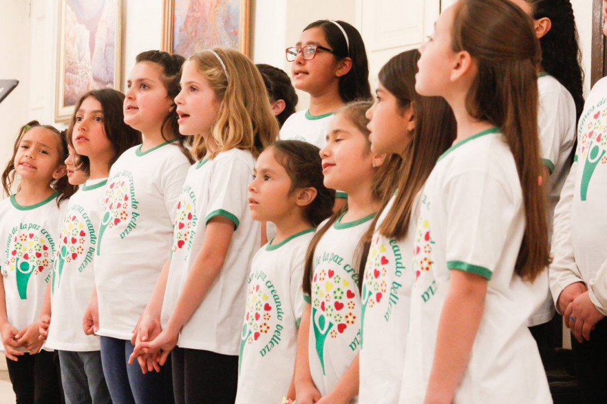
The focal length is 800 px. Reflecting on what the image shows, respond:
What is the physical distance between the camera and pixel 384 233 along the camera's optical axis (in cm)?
176

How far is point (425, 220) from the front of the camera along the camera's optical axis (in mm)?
1579

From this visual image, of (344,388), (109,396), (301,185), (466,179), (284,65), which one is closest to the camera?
(466,179)

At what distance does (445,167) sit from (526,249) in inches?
8.8

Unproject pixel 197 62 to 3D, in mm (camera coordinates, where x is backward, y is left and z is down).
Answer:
(-2755, 368, -483)

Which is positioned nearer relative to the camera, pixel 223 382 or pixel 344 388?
pixel 344 388

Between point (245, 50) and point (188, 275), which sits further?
point (245, 50)

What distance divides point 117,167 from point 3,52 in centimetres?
501

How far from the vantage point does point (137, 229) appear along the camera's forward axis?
2853 mm

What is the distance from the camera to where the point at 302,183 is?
243 centimetres

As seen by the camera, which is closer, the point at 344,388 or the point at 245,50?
the point at 344,388

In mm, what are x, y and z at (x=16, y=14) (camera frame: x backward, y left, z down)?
(-7497, 2707, -1767)

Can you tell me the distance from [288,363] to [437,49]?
1.04 metres

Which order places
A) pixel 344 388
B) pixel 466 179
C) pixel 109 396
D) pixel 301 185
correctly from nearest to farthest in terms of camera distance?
pixel 466 179, pixel 344 388, pixel 301 185, pixel 109 396

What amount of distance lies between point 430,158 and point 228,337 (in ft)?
3.40

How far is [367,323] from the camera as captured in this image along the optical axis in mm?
1813

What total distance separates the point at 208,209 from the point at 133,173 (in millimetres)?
495

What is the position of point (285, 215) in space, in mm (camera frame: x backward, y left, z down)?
(-2410, 53, 41)

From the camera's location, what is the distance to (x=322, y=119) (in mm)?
2678

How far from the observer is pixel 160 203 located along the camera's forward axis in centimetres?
286

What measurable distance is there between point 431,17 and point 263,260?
1829 mm

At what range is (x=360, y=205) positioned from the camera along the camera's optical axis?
214 cm

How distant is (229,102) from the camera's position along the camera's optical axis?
8.77ft
